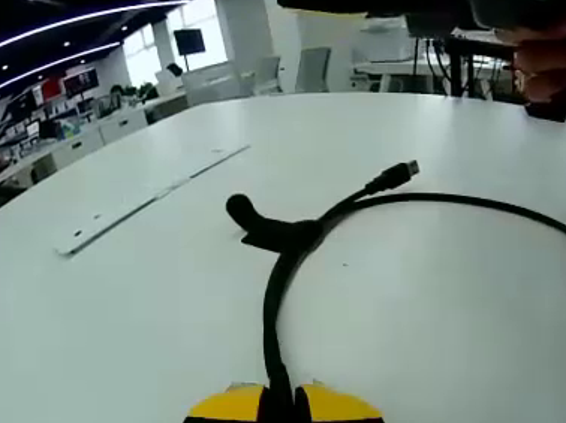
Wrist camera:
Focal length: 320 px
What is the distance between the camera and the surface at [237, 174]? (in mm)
364 millimetres
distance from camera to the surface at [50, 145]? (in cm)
182.7 centimetres
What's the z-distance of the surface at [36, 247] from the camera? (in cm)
30.2 centimetres
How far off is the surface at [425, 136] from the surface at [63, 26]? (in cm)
590.3 centimetres
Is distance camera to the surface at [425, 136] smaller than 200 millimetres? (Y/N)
N
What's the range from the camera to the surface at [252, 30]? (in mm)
3581 millimetres
